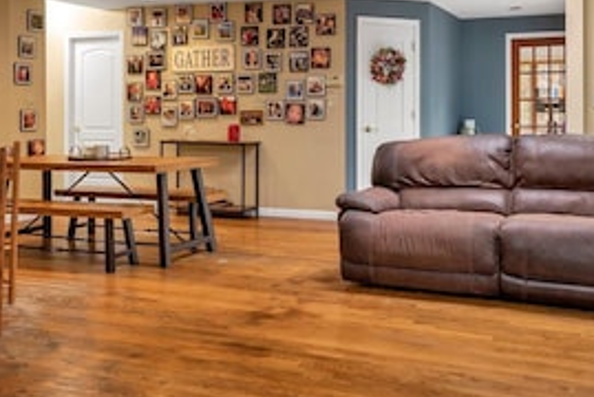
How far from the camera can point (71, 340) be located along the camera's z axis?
3.64 metres

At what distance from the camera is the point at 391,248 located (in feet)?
14.5

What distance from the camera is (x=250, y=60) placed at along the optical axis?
760cm

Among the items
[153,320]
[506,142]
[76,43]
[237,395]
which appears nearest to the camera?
[237,395]

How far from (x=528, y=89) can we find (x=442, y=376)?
6867mm

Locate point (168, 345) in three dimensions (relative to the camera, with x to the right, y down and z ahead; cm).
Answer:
(-59, 67, 355)

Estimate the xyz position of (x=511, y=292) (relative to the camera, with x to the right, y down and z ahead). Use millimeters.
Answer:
(1224, 521, 4181)

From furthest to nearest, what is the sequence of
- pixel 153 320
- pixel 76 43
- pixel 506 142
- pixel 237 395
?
pixel 76 43 > pixel 506 142 > pixel 153 320 > pixel 237 395

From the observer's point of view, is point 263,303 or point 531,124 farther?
point 531,124

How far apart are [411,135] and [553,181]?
10.7 ft

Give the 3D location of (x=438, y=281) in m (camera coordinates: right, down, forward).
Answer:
(0.84, 0.47, 4.35)

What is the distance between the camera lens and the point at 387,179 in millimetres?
5051

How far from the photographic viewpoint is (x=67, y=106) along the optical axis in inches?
340

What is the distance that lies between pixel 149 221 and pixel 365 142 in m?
2.32

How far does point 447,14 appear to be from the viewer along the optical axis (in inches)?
335

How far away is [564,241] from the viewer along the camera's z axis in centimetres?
399

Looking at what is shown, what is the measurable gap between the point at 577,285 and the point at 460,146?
4.22 ft

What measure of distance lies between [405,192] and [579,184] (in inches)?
44.6

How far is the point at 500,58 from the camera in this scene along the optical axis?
9137 mm

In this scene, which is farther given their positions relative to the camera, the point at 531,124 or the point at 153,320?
the point at 531,124

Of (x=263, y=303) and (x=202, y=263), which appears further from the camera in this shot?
(x=202, y=263)

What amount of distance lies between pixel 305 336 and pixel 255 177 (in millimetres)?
4225

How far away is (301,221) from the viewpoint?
738 centimetres
